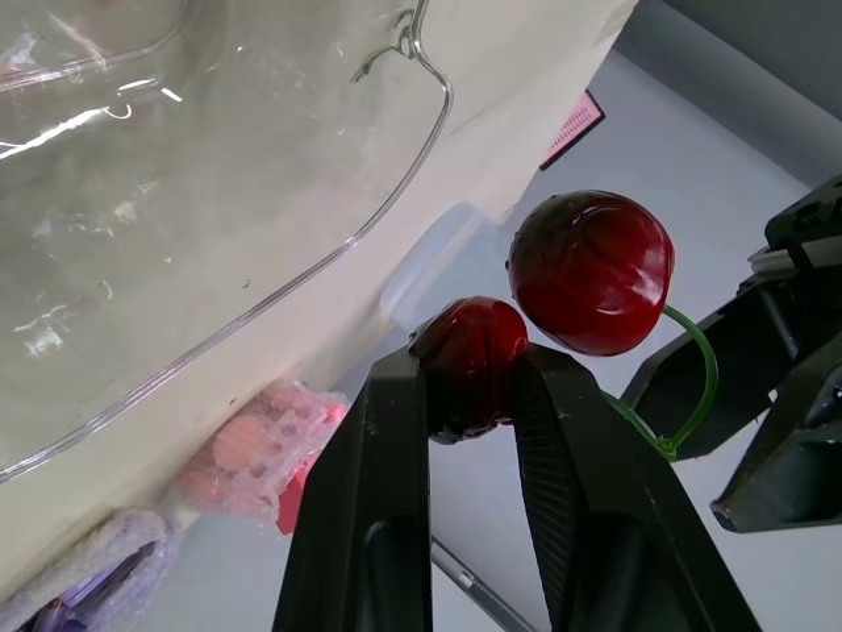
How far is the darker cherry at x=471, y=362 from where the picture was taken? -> Approx. 8.9 centimeters.
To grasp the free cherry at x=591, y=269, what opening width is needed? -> Approx. 2.9 centimeters.
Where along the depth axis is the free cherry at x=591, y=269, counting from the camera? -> Approx. 8.6 centimeters.
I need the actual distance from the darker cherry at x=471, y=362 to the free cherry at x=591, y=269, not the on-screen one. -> Approx. 2.6 centimeters.
